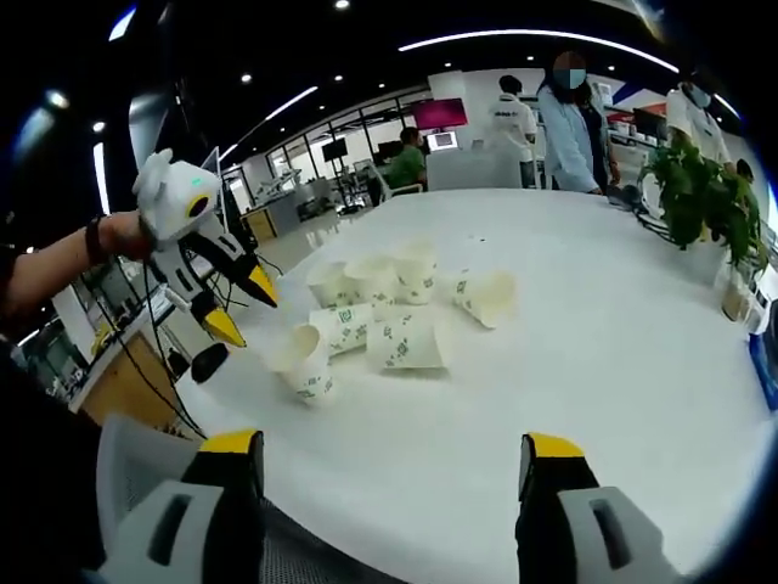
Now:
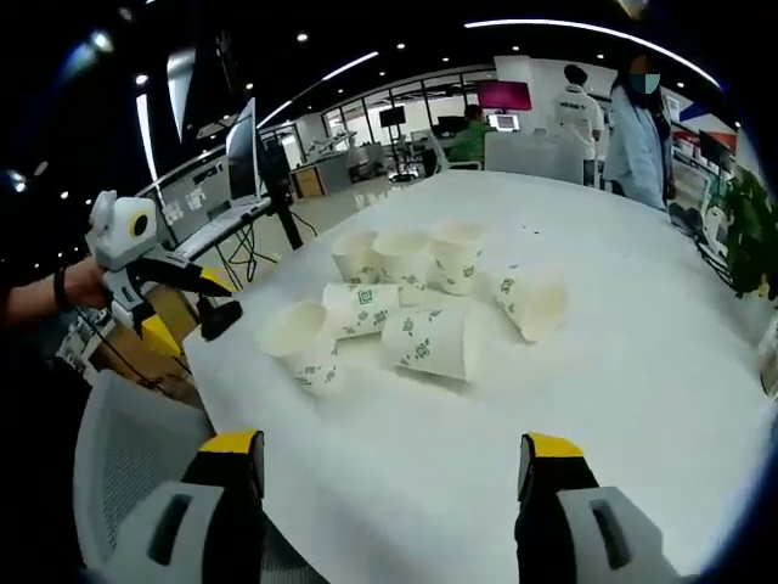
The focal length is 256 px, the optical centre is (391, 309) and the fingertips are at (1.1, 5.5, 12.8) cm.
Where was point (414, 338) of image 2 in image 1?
[394, 340]
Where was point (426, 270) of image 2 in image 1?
[391, 287]
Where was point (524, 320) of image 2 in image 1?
[482, 312]
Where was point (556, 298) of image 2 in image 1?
[507, 289]
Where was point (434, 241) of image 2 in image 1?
[395, 261]
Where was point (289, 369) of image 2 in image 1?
[292, 385]
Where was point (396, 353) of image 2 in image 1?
[381, 356]
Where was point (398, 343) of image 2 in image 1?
[381, 348]
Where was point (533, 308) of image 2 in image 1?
[487, 301]
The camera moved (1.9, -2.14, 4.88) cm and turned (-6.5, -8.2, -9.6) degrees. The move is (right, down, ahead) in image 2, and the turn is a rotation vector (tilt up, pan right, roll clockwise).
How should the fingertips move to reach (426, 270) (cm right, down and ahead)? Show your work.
In image 1: (391, 287)
Lens distortion: small
With the camera's turn undone = (391, 287) rotated by (6.5, 8.2, 9.6) degrees = (434, 260)
Disparity in y = 260 - 270 = -10 px
Pixels from centre = 260 - 309 = -49 px
Depth = (focal length × move down - pixels from centre × move ahead) / disparity = (256 × (-2.14) - (-49) × 4.88) / (-10) = (-547.84 - (-239.12)) / (-10) = -308.72 / (-10) = 30.9 cm
Right of the camera = (x - centre x) × depth / focal length = (426 - 391) × 30.9 / 256 = 4.2 cm
Down from the camera = (y - centre y) × depth / focal length = (270 - 309) × 30.9 / 256 = -4.7 cm
Offset = (right, down, depth) - fingertips = (4.2, -4.7, 30.9) - (1.1, 5.5, 12.8) = (3.1, -10.2, 18.1) cm
Between the fingers? no
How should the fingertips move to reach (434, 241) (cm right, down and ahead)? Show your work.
In image 1: (395, 261)
Lens distortion: small
With the camera's turn undone = (395, 261) rotated by (6.5, 8.2, 9.6) degrees = (443, 234)
Disparity in x = 443 - 434 = 9 px, too small to triangulate
Depth by eye ≈ 30.2 cm
Right of the camera ≈ 5.2 cm
Down from the camera ≈ -8.3 cm
Offset = (right, down, depth) - fingertips = (5.2, -8.3, 30.2) - (1.1, 5.5, 12.8) = (4.1, -13.8, 17.4) cm
Between the fingers? no
